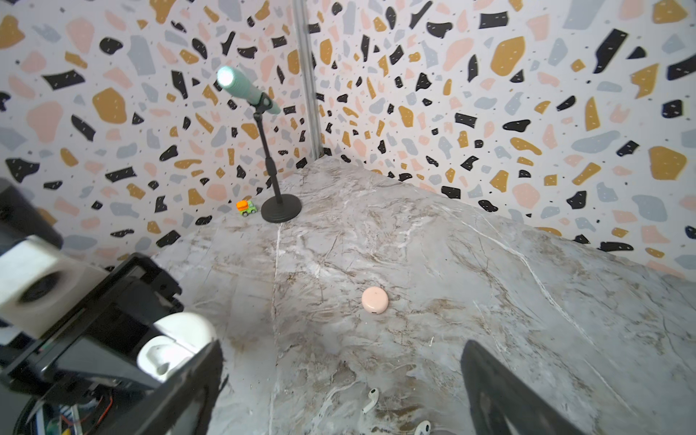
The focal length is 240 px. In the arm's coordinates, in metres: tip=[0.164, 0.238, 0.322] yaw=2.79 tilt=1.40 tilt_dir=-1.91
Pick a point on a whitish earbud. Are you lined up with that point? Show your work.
Whitish earbud: pixel (373, 394)
Spot straight below the gripper: below the picture
Gap right in the picture ≈ 0.015 m
Gap up in the picture ≈ 0.092 m
Picture right, in the arm's axes = (cos(yaw), sin(yaw)) = (cos(2.79), sin(2.79)) = (-0.939, 0.344)
Picture up, in the arm's axes = (-sin(yaw), cos(yaw)) = (-0.344, -0.939)
Move = gap right × picture right + gap up × picture up = 0.015 × (-0.939, 0.344) + 0.092 × (-0.344, -0.939) = (-0.046, -0.081) m
Target = tip + move = (0.164, 0.238) + (-0.046, -0.081) = (0.118, 0.157) m
Distance to move = √((-0.046)² + (-0.081)²) = 0.093 m
Lined up (within 0.02 m)? 0.093 ≥ 0.02, so no
